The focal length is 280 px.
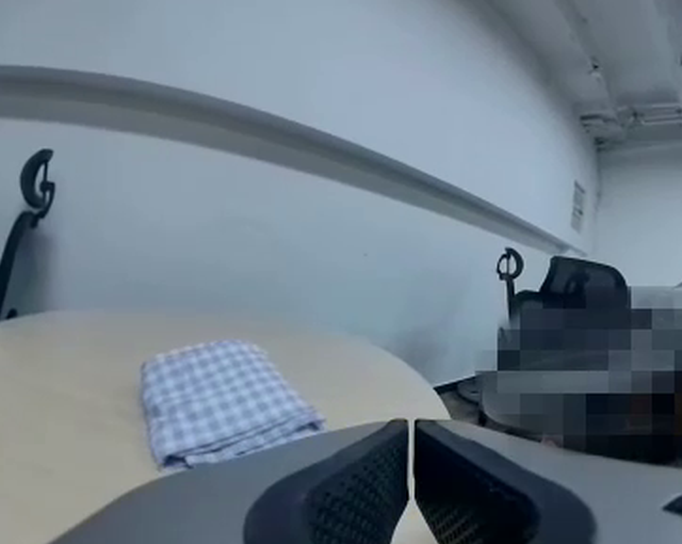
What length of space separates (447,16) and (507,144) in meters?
1.013

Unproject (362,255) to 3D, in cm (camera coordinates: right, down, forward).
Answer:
(11.3, -9.1, 152.2)

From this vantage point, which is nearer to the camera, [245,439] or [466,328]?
[245,439]

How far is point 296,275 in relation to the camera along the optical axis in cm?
137.0

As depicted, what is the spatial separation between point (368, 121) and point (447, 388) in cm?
186.8

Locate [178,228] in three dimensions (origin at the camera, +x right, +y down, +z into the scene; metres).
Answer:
(-0.657, -0.172, 1.123)

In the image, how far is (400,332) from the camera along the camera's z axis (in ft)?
5.551

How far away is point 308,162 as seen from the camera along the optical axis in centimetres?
133.6

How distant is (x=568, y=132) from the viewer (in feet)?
7.587

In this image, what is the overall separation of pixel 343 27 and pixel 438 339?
1926mm

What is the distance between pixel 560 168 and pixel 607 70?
4.064ft

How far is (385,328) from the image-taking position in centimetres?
164.0

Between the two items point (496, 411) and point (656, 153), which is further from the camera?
point (656, 153)

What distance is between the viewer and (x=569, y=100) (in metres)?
2.298

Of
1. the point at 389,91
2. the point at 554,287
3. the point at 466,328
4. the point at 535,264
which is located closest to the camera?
the point at 554,287

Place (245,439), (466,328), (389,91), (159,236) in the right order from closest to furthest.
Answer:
(245,439) < (159,236) < (389,91) < (466,328)

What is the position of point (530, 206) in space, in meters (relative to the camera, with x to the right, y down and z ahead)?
(1.553, -0.576, 2.014)

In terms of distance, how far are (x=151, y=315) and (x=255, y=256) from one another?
564mm

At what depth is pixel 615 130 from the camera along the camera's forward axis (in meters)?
2.375

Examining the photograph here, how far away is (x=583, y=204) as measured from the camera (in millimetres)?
2627

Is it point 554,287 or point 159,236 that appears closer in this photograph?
point 554,287

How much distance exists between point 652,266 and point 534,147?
2297 mm

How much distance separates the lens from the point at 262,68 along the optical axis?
105.1cm
